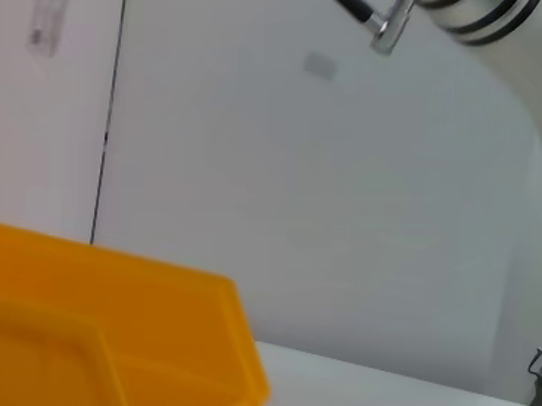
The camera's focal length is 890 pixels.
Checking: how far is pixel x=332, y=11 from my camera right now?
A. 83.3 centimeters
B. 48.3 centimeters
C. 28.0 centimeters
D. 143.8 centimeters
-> A.
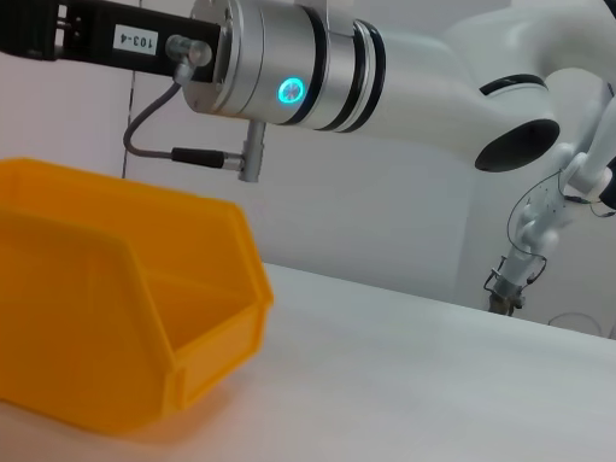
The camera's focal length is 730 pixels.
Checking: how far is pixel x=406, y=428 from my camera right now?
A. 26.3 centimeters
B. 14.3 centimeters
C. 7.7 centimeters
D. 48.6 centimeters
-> D.
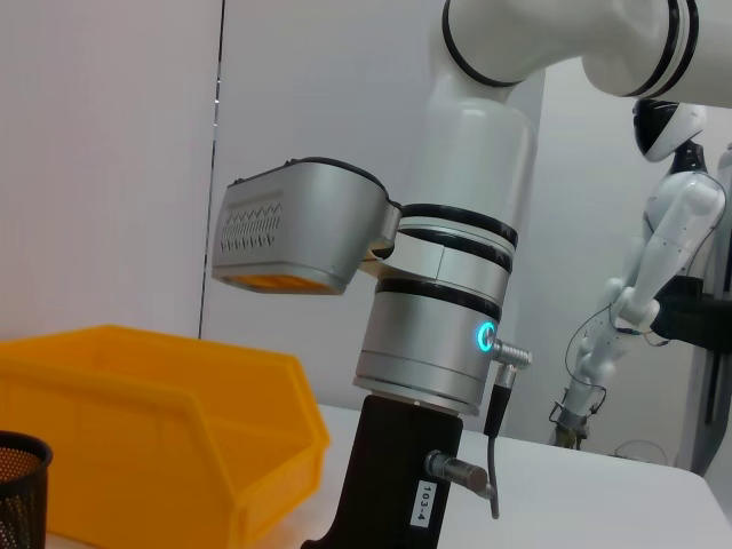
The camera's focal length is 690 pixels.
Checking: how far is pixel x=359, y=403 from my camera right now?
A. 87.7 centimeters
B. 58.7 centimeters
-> A.
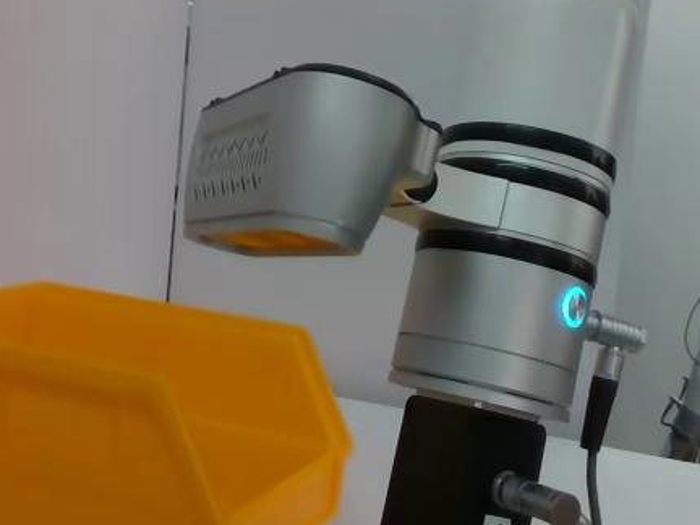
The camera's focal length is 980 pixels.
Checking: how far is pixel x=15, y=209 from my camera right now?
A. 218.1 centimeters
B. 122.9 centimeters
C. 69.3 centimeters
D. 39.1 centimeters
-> C.
